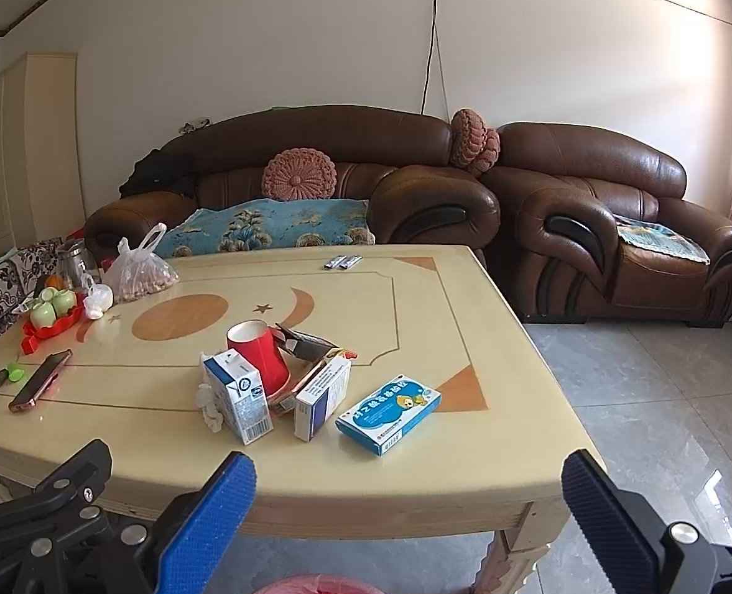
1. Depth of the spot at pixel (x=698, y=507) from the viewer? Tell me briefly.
In this image, the depth of the spot at pixel (x=698, y=507) is roughly 60 cm.
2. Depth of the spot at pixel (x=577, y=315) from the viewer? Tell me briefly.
In this image, the depth of the spot at pixel (x=577, y=315) is roughly 151 cm.
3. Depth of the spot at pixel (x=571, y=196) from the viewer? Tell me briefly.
In this image, the depth of the spot at pixel (x=571, y=196) is roughly 131 cm.
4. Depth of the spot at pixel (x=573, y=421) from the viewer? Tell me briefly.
In this image, the depth of the spot at pixel (x=573, y=421) is roughly 39 cm.
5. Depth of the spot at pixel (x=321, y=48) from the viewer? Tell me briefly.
In this image, the depth of the spot at pixel (x=321, y=48) is roughly 188 cm.
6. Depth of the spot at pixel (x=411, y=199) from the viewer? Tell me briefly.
In this image, the depth of the spot at pixel (x=411, y=199) is roughly 135 cm.
